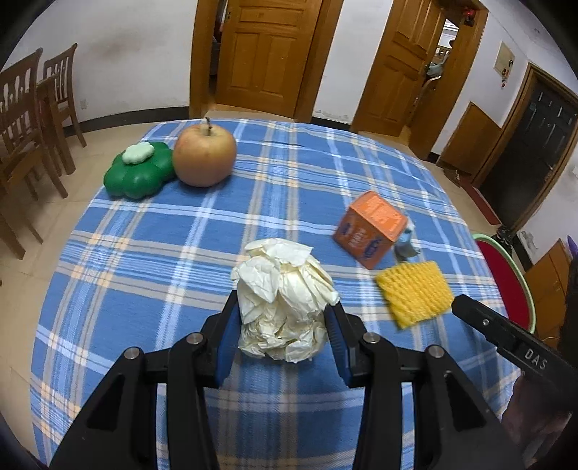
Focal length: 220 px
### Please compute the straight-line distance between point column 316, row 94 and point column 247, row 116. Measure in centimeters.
62 centimeters.

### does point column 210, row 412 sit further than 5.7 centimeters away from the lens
Yes.

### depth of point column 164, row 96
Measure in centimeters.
129 centimeters.

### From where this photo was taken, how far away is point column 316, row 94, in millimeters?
1449 millimeters.

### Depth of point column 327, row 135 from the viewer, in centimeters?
35 centimeters.

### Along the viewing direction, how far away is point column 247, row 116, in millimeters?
1679 millimeters.

